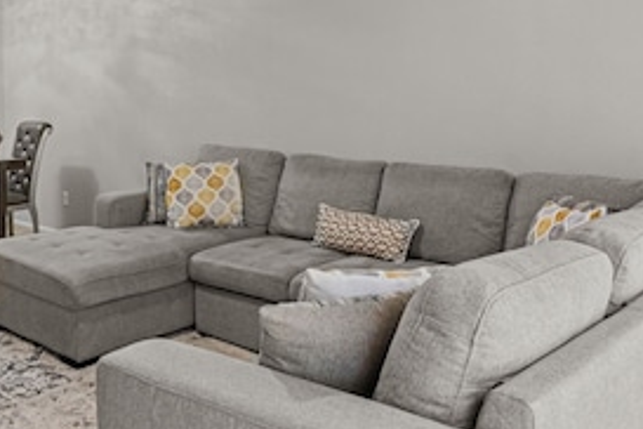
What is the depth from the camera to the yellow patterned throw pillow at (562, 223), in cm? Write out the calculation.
Edge pixels: (525, 242), (606, 205)
True size across the line of sight: about 35.0 cm
Apparent size = sqrt((606 - 525)^2 + (242 - 205)^2) = 89 px
Focal length: about 750 px
Distance = focal length * true size / apparent size = 750 * 35.0 / 89 = 294.9 cm
